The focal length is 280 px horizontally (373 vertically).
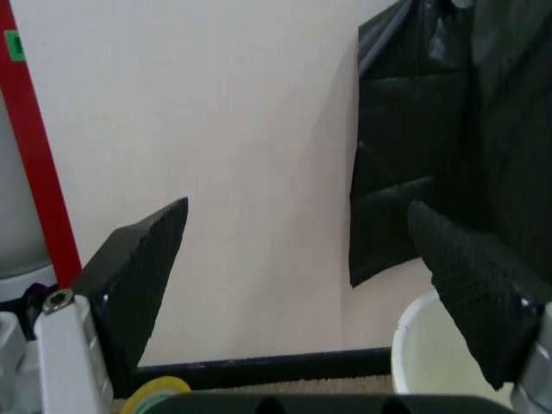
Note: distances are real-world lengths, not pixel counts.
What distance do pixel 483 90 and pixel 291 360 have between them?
471 millimetres

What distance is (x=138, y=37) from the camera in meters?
0.381

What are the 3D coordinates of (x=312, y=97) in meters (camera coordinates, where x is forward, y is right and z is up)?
(0.416, 0.054, 0.127)

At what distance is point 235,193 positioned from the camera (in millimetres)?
454

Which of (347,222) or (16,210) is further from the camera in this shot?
(16,210)

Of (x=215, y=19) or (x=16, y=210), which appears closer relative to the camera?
(x=215, y=19)

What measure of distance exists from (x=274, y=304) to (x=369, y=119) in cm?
30.0

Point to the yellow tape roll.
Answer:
(155, 398)

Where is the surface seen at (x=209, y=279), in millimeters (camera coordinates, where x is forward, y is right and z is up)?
(499, -122, -95)

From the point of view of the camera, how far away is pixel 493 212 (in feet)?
1.462

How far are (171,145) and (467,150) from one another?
1.471 feet

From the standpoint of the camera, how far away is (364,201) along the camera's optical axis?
404 mm

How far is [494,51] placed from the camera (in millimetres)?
370

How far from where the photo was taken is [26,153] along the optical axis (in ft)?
1.828

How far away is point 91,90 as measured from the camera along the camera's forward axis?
39.8 cm

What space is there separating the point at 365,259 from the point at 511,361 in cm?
37.1

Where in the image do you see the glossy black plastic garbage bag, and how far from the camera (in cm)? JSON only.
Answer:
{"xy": [448, 129], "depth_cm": 39.6}

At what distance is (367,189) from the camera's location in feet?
1.310
